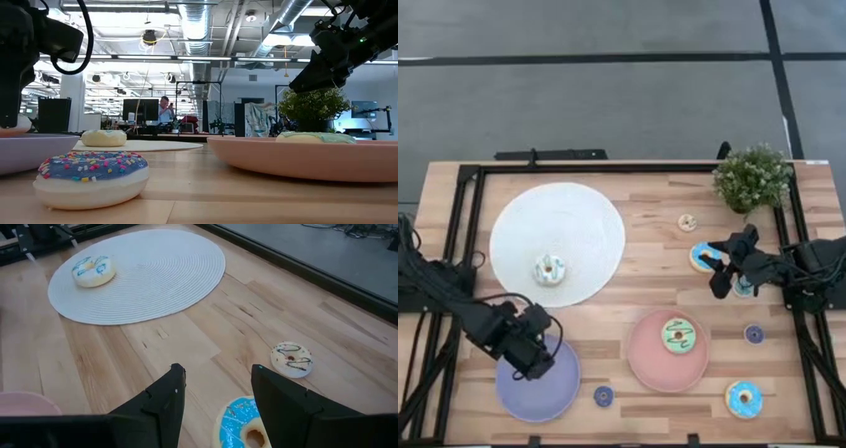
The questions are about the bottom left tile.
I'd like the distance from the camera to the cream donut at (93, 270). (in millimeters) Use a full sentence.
From the viewpoint of this photo, the cream donut at (93, 270) is 380 mm away.
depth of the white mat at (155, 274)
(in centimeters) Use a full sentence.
The camera is separated from the white mat at (155, 274) by 41.1 cm.
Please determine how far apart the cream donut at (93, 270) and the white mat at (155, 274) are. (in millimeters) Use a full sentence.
Taking depth into account, the cream donut at (93, 270) and the white mat at (155, 274) are 116 mm apart.
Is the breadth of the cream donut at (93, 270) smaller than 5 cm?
Nope
